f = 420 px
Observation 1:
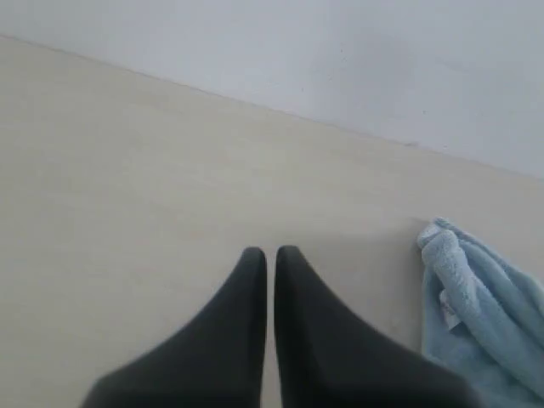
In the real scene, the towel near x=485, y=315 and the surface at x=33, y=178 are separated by 0.433 m, point to point.
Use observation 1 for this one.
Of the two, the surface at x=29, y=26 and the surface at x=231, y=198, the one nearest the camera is the surface at x=231, y=198.
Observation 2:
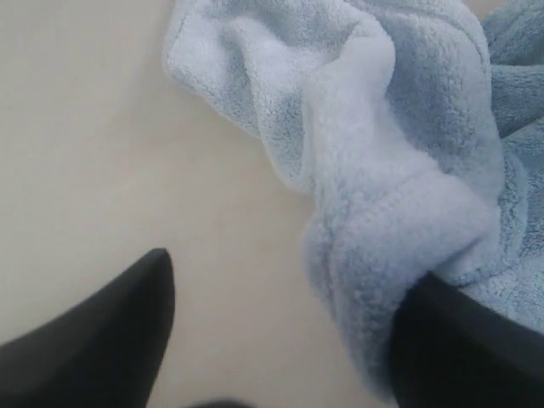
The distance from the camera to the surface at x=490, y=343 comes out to 0.068 m.
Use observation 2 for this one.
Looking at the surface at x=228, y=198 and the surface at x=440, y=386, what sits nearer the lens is the surface at x=440, y=386.
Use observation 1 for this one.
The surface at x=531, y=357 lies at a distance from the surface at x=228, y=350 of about 0.388 m.
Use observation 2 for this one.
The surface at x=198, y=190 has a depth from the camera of 0.348 m.
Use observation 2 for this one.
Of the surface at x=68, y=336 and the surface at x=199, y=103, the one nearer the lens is the surface at x=68, y=336.
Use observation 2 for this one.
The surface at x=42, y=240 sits 0.428 m from the camera.
